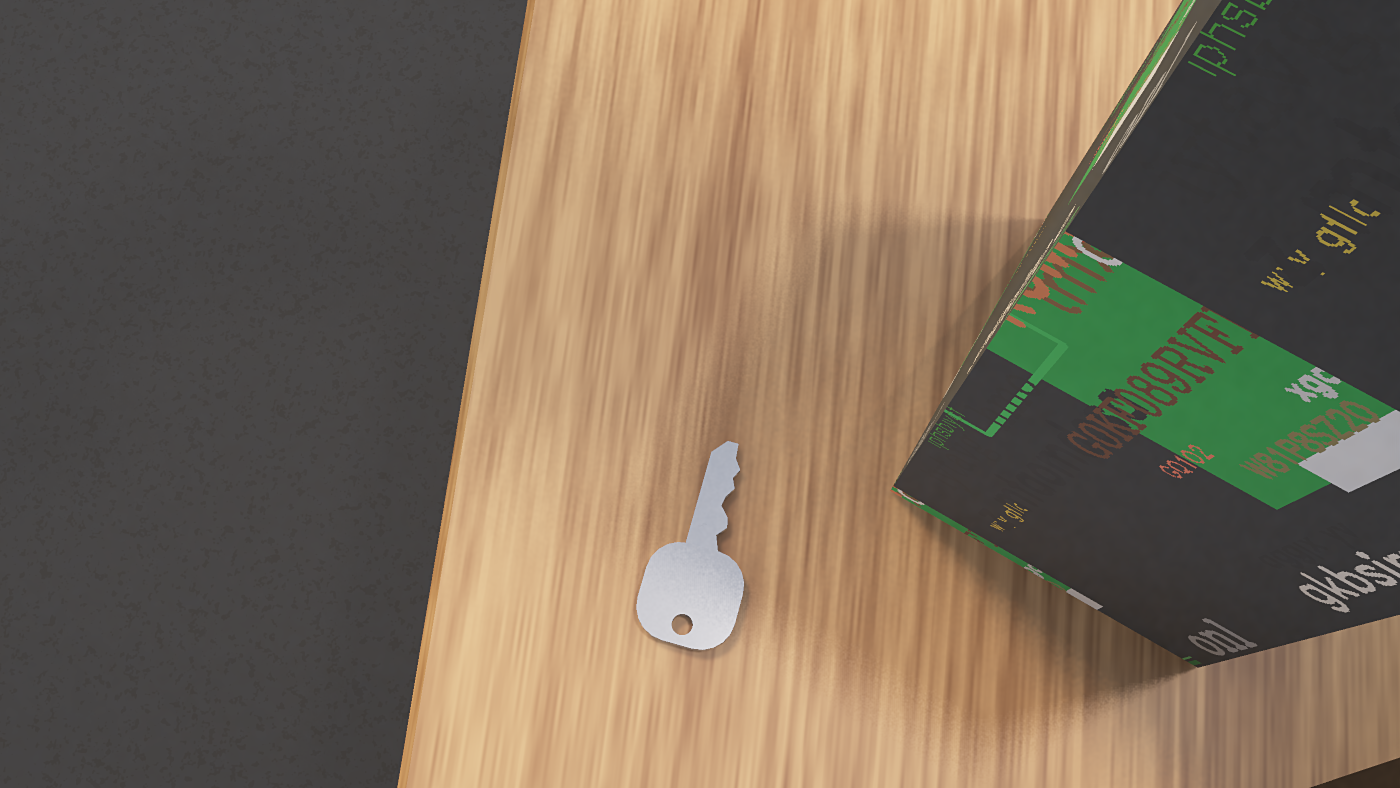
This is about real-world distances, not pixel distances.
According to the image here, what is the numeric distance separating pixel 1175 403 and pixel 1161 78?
5.3 centimetres

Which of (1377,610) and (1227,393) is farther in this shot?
(1377,610)

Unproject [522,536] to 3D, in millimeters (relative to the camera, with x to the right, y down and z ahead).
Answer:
(-34, 27, 278)

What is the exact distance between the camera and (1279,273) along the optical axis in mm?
138

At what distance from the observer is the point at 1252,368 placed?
0.16 meters

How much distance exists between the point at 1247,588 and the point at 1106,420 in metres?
0.05

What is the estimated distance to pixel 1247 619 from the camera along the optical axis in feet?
0.76

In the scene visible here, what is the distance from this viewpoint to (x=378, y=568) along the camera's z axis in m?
0.92

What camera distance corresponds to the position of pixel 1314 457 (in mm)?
168

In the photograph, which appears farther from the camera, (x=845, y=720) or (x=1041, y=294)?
(x=845, y=720)

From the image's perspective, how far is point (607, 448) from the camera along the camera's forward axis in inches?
11.14

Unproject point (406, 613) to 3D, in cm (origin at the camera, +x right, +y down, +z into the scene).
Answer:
(-18.5, 13.8, 90.8)

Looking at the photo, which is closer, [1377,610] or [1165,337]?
[1165,337]

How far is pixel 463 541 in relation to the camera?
0.28m

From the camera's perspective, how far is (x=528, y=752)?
26.7cm

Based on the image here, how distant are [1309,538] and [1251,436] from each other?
2.6 centimetres

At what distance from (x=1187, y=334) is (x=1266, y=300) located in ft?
0.05

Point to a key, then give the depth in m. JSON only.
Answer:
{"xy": [696, 569], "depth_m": 0.274}
